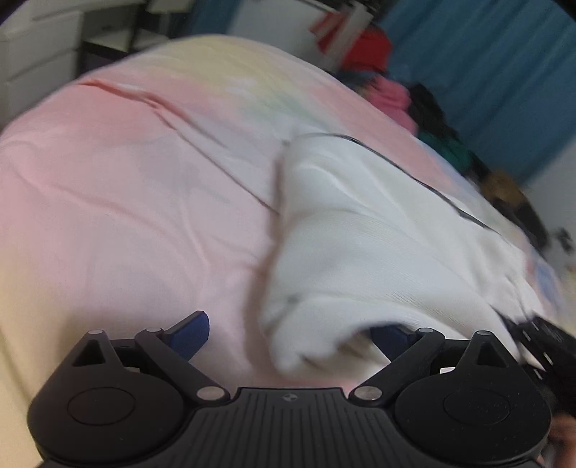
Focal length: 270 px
nearest pick (the surface at (466,129), the surface at (217,103)): surface at (217,103)
distance from camera to the surface at (245,46) (metres): 0.438
the surface at (369,73) to the surface at (217,103) straight line (metres): 1.126
deeper of the surface at (337,37) and the surface at (369,73): surface at (369,73)
